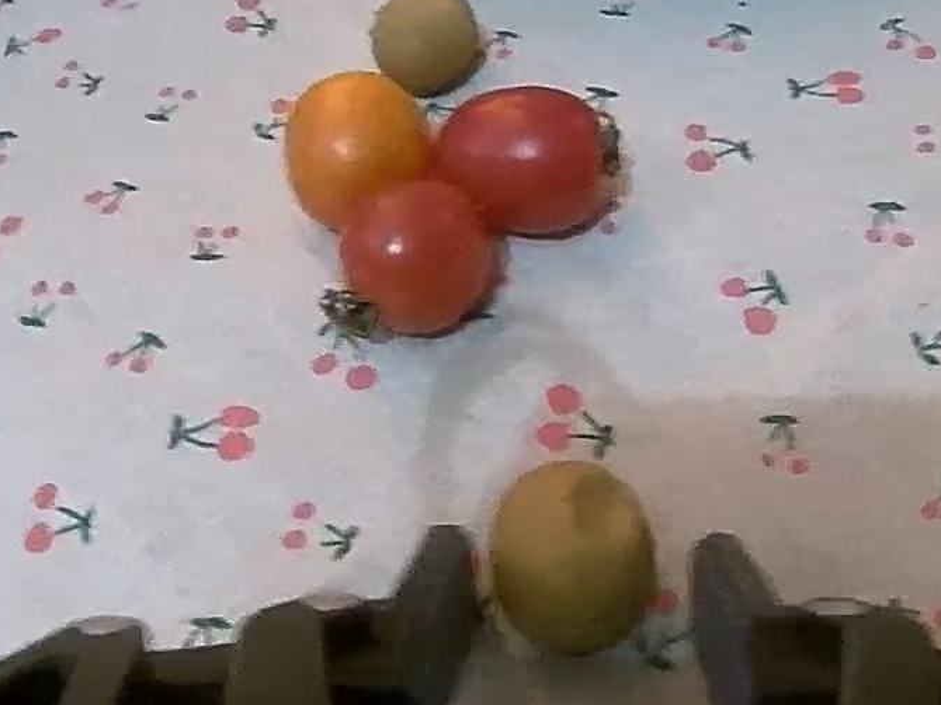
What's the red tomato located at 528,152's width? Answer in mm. ~36 millimeters
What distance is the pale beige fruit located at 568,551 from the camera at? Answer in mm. ~144 millimeters
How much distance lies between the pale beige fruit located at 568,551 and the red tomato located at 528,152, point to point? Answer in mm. ~85 millimeters
